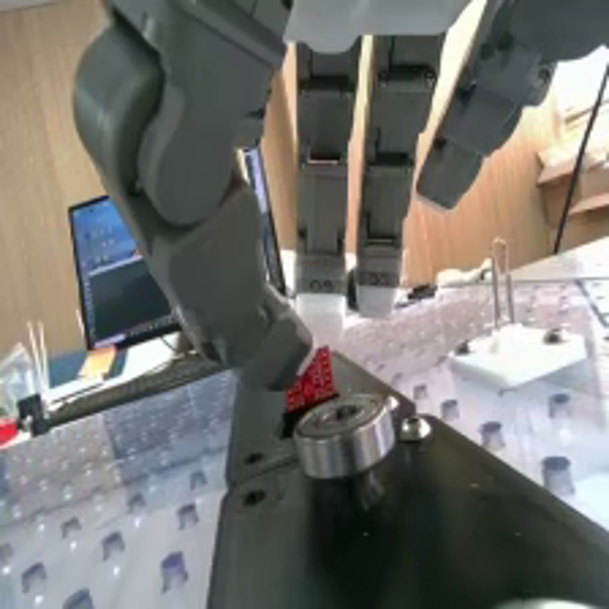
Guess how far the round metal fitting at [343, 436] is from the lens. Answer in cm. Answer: 8.0
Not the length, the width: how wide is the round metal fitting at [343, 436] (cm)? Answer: 2.2
